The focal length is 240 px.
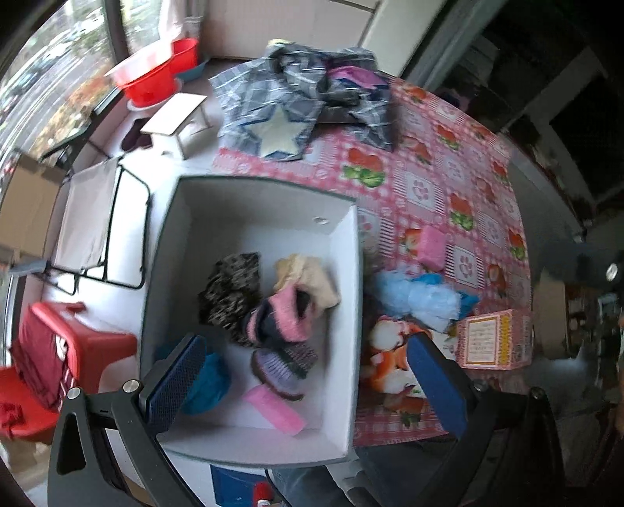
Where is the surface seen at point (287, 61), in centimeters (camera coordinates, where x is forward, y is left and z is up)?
(34.1, 3.6, 40.0)

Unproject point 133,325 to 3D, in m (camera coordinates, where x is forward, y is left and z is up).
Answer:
(0.703, 0.641, -0.221)

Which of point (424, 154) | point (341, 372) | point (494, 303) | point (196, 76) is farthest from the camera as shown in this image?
point (196, 76)

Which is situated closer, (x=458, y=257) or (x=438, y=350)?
(x=438, y=350)

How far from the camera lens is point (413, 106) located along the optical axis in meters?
0.510

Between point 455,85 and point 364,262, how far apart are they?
1454 millimetres

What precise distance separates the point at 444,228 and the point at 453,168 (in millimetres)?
200

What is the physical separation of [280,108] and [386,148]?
8.80 inches

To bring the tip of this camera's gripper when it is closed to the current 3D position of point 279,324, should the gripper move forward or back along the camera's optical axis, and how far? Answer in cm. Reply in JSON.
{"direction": "forward", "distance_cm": 10.2}

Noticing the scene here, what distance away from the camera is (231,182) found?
241 millimetres

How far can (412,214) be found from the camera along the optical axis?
395 mm

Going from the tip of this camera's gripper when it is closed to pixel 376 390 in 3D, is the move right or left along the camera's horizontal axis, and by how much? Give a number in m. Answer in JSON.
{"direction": "right", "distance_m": 0.081}

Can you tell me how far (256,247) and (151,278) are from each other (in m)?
0.152

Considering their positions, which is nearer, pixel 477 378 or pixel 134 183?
pixel 477 378

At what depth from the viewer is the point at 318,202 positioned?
27.0cm

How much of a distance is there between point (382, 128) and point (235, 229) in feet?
1.085

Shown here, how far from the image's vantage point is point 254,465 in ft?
0.522

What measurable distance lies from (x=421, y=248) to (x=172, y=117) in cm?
103.1

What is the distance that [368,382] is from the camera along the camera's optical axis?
239mm

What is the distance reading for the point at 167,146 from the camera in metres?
0.839

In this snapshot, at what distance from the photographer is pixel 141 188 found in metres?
0.831

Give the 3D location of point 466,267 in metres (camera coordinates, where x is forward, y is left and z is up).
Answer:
(0.396, -0.316, -0.003)

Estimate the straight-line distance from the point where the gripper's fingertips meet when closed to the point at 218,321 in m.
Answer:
0.148

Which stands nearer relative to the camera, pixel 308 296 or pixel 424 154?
pixel 308 296

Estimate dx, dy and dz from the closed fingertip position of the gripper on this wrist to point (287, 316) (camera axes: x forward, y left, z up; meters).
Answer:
(0.102, 0.018, -0.014)

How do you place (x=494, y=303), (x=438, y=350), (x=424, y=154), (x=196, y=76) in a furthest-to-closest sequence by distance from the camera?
(x=196, y=76), (x=424, y=154), (x=494, y=303), (x=438, y=350)

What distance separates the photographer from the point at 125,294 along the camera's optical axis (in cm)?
72.3
